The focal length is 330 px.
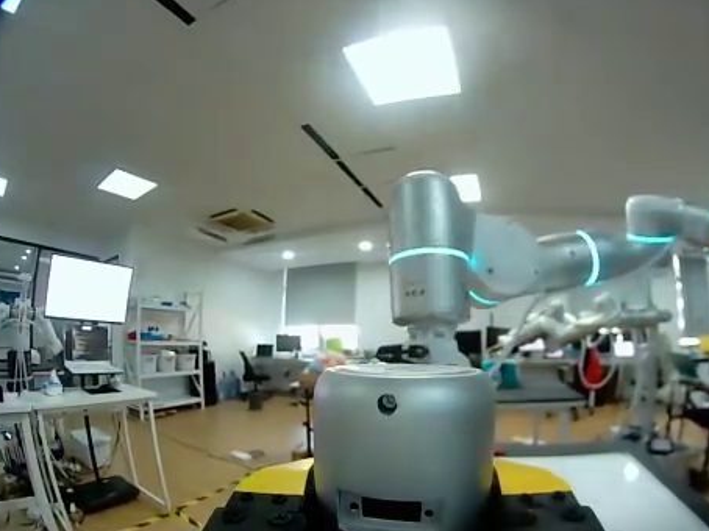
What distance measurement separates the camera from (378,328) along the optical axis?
513.6 centimetres

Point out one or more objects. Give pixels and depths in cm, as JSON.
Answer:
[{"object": "probe", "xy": [403, 513], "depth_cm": 6.1}]

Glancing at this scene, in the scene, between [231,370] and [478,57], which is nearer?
[478,57]

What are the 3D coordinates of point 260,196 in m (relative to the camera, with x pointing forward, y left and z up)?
(3.602, 1.076, 0.803)

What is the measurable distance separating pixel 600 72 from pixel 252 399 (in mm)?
5463

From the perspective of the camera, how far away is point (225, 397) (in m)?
4.847

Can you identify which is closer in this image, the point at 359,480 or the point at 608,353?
the point at 359,480

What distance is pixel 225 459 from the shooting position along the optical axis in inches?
91.76

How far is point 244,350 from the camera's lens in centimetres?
535.9

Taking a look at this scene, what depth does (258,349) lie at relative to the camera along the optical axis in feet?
18.201

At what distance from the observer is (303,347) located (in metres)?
5.530

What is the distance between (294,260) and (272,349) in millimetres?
1608

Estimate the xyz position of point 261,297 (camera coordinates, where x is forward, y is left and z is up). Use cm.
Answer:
(586.8, 170.2, -53.7)

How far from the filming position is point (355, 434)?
69mm

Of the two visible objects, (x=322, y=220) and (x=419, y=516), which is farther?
(x=322, y=220)

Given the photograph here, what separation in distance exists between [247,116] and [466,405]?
2627 millimetres

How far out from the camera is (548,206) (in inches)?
134.54

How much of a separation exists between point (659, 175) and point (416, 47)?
272.3 cm
